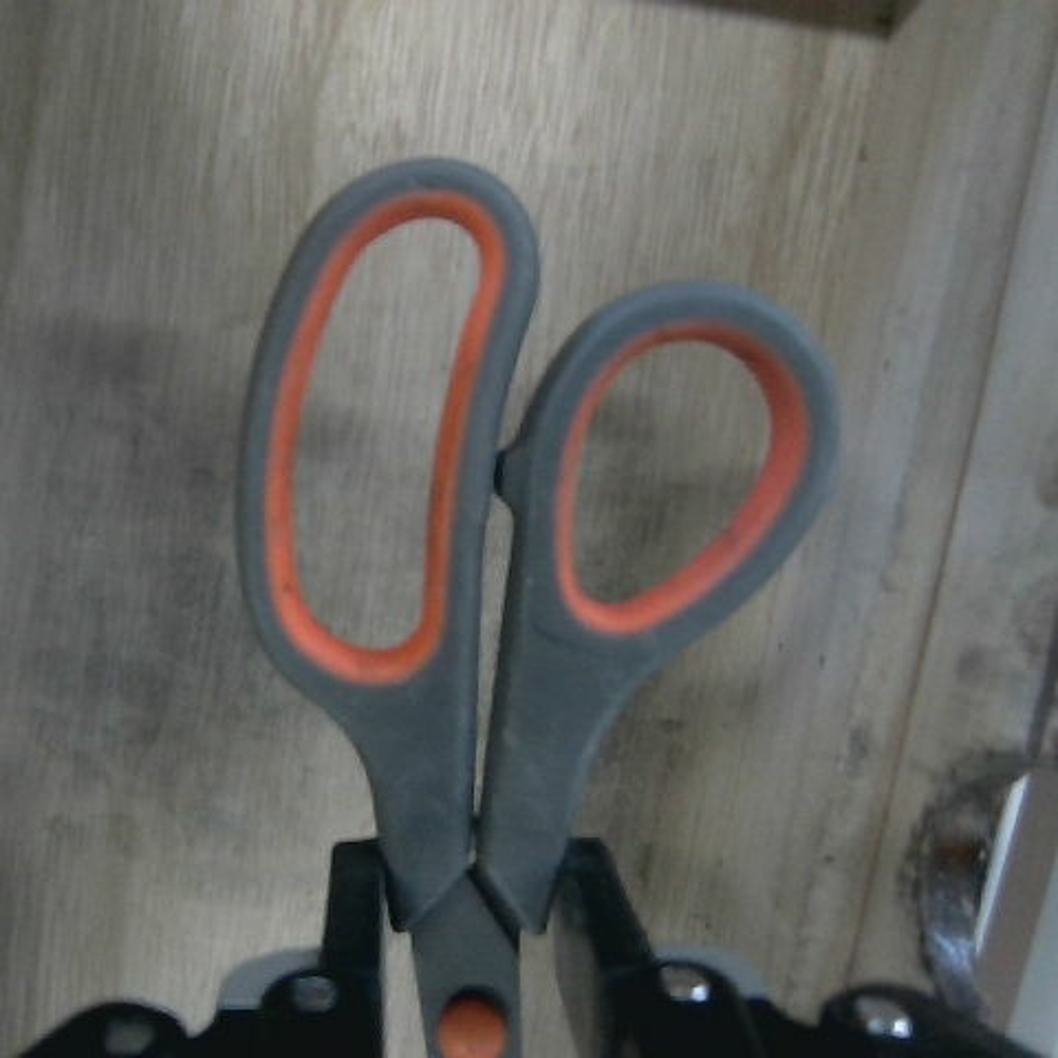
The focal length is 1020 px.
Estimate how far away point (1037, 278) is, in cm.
14.7
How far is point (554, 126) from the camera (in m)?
0.188
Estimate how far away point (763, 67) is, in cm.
18.8
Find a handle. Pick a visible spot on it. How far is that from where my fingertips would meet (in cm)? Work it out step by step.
Where the fingertips would meet: pixel (468, 901), depth ≈ 16.0 cm
Handle: pixel (400, 699), depth ≈ 13.6 cm
Forward = object depth − fingertip depth = 13.6 − 16.0 = -2.4 cm
Right of the fingertips ≈ -1.1 cm
Down from the fingertips ≈ -3.5 cm
Total distance = √(forward² + right² + down²) = √((-2.4)² + (-1.1)² + (-3.5)²) = 4.4 cm
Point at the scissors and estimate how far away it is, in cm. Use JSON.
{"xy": [472, 869], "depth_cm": 14.3}
